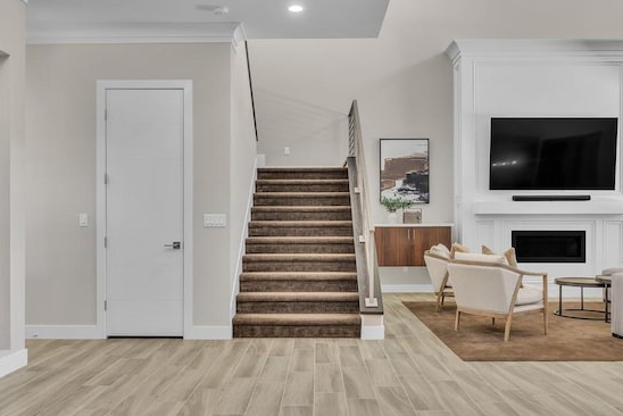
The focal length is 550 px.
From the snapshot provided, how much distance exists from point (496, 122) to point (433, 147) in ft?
3.49

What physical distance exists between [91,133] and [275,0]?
2292mm

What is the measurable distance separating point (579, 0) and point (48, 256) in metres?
8.80

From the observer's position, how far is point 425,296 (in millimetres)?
8374

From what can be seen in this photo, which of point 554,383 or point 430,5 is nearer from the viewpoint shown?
point 554,383

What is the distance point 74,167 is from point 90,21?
1435 millimetres

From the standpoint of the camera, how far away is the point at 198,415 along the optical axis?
3284mm

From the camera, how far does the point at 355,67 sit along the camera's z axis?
9018 mm

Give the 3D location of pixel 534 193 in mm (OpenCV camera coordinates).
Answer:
(3412, -217, 8336)

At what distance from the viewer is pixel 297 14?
5.13 m

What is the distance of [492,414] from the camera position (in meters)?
3.28

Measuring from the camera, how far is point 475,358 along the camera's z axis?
4.59m

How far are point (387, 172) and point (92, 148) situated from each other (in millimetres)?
4822

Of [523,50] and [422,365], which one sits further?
[523,50]

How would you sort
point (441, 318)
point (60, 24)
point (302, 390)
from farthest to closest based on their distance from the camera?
1. point (441, 318)
2. point (60, 24)
3. point (302, 390)

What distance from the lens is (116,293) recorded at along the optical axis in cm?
546

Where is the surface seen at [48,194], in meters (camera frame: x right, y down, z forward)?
(-2.66, -0.13, 5.51)

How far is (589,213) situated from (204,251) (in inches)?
231

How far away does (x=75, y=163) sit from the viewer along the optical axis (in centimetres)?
549

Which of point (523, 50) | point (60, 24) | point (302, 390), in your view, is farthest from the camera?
point (523, 50)

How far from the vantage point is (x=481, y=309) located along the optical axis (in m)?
5.42

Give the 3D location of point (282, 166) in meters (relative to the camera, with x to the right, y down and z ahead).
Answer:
(-0.48, -0.69, 9.08)
